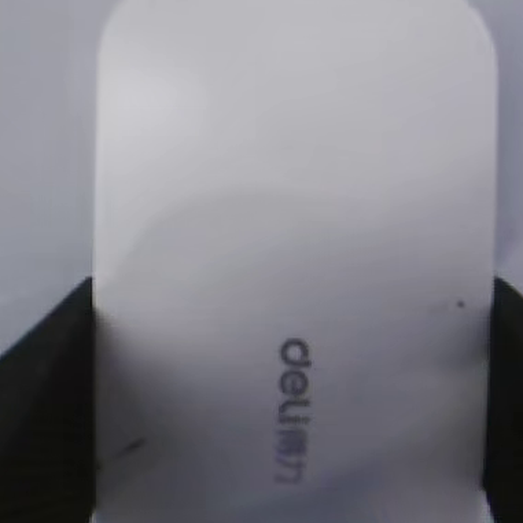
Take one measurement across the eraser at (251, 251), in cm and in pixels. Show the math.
True span ≈ 6.2 cm
Edge pixels: (95, 251), (493, 251)
Span in pixels = 493 - 95 = 398 px
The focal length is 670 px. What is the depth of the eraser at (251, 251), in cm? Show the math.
Depth = focal length * true span / span in pixels = 670 * 6.2 / 398 = 10.4 cm
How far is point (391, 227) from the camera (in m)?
0.106
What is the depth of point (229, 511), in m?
0.106
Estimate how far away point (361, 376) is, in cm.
10.7
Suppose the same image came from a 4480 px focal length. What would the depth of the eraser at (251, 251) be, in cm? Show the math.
Depth = focal length * true span / span in pixels = 4480 * 6.2 / 398 = 69.8 cm
